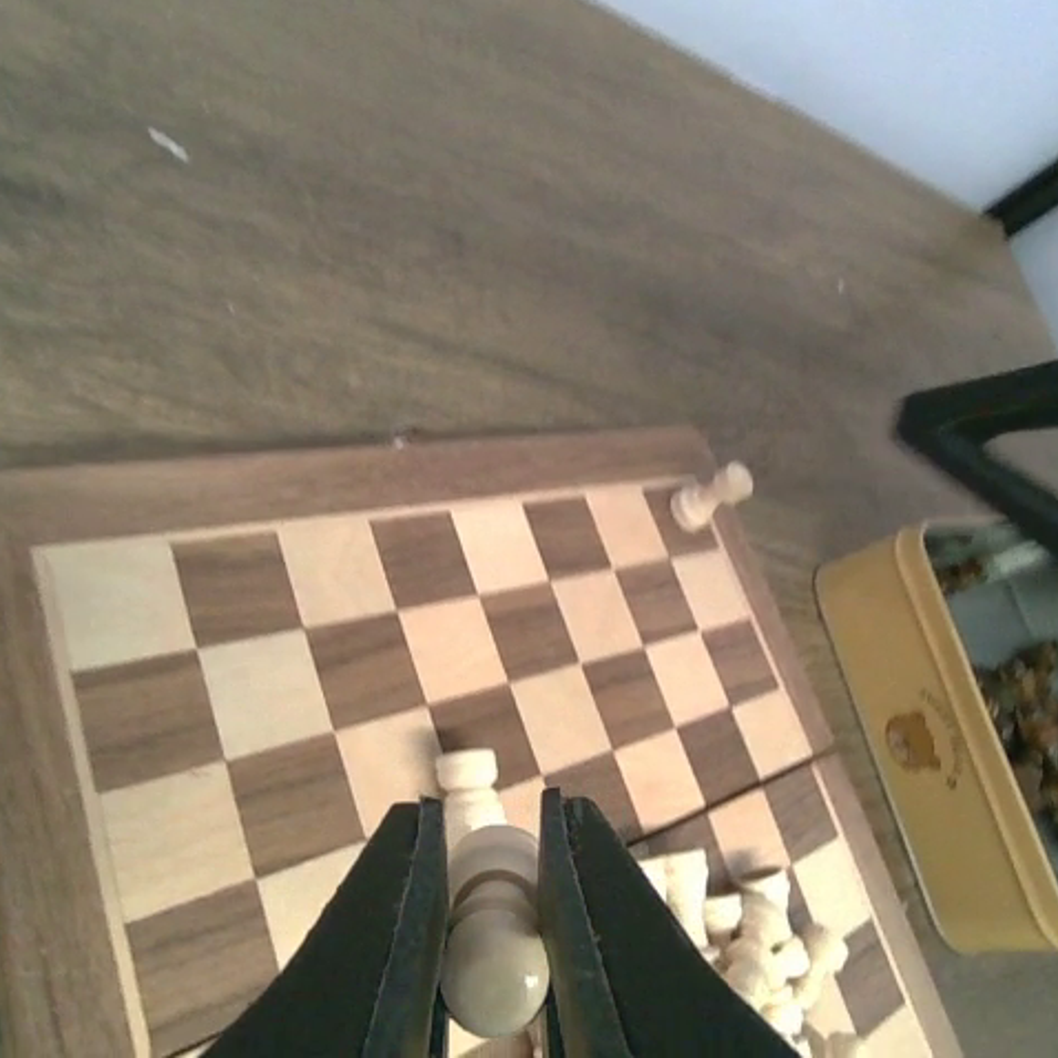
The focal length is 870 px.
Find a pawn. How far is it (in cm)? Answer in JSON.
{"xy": [698, 499], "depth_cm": 33.9}
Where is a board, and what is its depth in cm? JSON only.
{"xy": [246, 647], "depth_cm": 23.3}
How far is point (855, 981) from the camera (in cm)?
30.0
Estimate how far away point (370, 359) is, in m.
0.329
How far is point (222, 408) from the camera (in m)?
0.286
